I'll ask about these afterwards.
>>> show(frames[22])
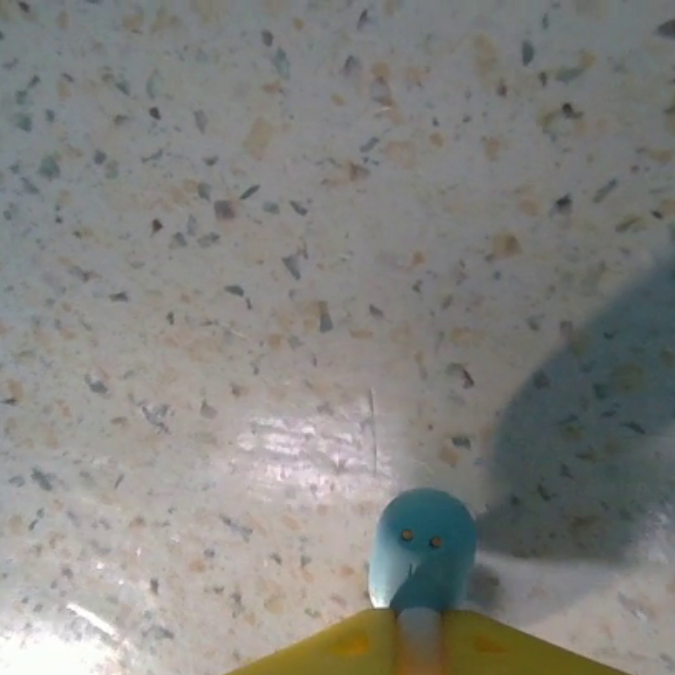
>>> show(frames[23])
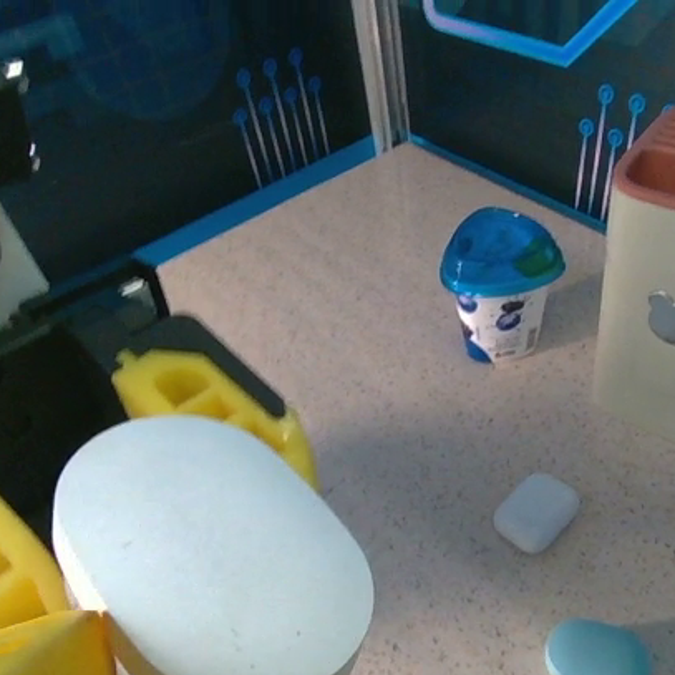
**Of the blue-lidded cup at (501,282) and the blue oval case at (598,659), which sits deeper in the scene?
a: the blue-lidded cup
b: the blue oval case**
a

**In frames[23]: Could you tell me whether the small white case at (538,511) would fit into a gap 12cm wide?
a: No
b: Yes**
b

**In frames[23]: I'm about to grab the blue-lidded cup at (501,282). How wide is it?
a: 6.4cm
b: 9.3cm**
b

